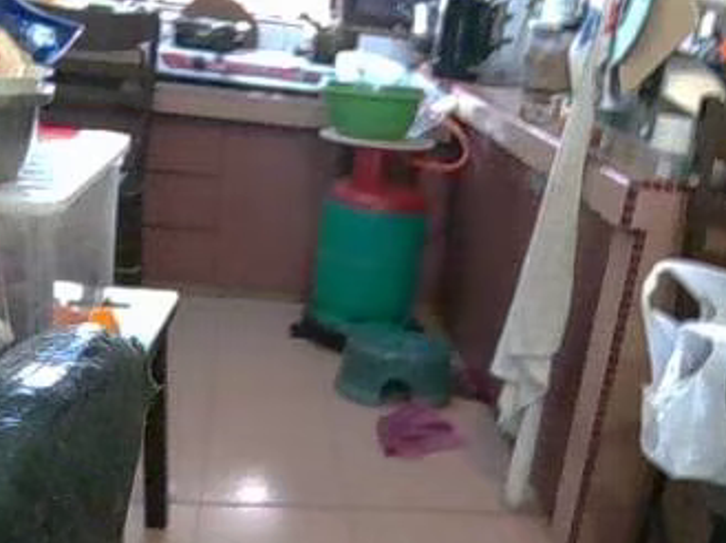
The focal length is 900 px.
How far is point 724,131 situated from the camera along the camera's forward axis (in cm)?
118.0

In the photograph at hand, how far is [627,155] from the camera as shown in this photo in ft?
4.33

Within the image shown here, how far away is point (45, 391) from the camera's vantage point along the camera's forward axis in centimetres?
7.4

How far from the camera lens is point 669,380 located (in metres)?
1.03

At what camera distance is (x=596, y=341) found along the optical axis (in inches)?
53.82

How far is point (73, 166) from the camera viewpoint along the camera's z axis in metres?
1.08

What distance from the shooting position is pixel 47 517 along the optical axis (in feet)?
0.23

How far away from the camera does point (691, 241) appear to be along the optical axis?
48.68 inches

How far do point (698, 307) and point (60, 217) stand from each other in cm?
79.2

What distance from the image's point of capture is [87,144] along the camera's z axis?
1.20m

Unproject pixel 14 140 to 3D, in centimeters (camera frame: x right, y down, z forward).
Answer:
(-37.5, -14.0, 98.5)

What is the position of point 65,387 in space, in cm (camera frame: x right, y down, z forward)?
(-2.5, 1.0, 7.5)

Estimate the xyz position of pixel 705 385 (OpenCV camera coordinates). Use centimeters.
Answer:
(37.7, 12.5, 96.6)
